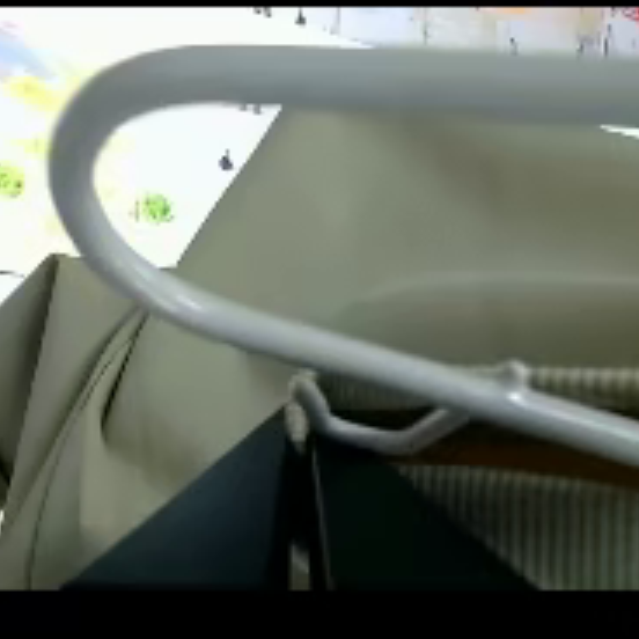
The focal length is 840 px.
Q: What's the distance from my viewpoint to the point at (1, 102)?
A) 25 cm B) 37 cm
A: B
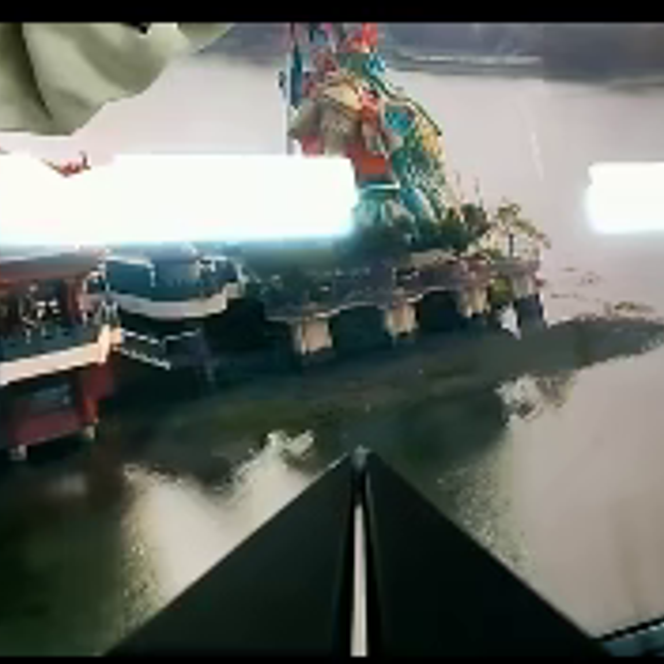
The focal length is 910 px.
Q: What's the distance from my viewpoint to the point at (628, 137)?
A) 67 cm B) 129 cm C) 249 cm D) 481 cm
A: A
